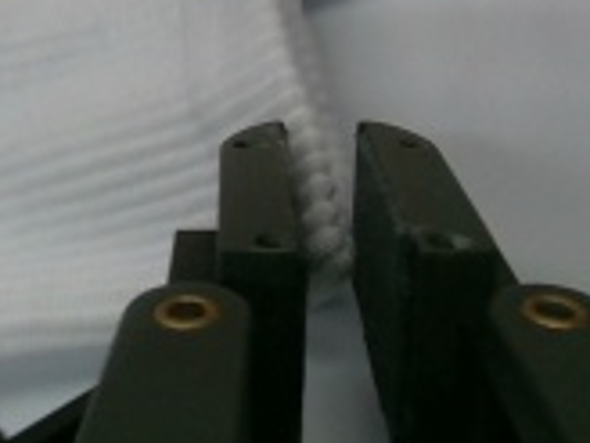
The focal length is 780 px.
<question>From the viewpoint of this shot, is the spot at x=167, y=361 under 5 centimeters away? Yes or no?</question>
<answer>No.</answer>
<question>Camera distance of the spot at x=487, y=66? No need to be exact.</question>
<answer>13 centimeters.</answer>
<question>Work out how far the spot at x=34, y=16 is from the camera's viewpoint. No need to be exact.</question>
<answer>14 centimeters.</answer>
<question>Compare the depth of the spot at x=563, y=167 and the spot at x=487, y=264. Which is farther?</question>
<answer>The spot at x=563, y=167.</answer>
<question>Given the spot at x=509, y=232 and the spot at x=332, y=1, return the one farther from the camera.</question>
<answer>The spot at x=332, y=1.</answer>
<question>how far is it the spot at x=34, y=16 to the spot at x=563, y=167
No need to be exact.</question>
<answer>10 centimeters.</answer>
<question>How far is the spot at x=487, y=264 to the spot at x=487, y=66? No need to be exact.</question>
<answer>7 centimeters.</answer>
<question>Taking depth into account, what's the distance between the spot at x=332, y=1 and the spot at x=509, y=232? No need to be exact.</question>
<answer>6 centimeters.</answer>
